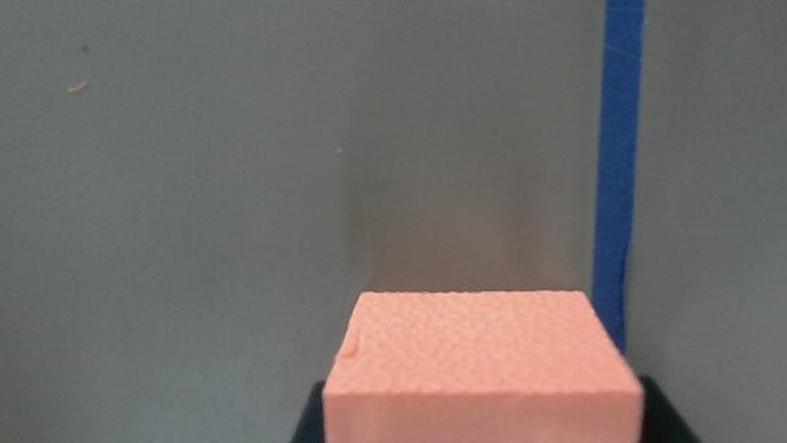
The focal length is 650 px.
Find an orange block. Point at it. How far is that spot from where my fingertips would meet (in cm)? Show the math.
Where the fingertips would meet: pixel (481, 410), depth ≈ 16.0 cm
Orange block: pixel (472, 401), depth ≈ 11.5 cm
Forward = object depth - fingertip depth = 11.5 - 16.0 = -4.5 cm
Right of the fingertips ≈ -0.5 cm
Down from the fingertips ≈ -1.8 cm
Straight-line distance = sqrt(forward^2 + right^2 + down^2) = sqrt((-4.5)^2 + (-0.5)^2 + (-1.8)^2) = 4.9 cm
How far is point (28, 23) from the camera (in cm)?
16.8
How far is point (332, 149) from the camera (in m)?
0.171
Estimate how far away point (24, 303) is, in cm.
17.6
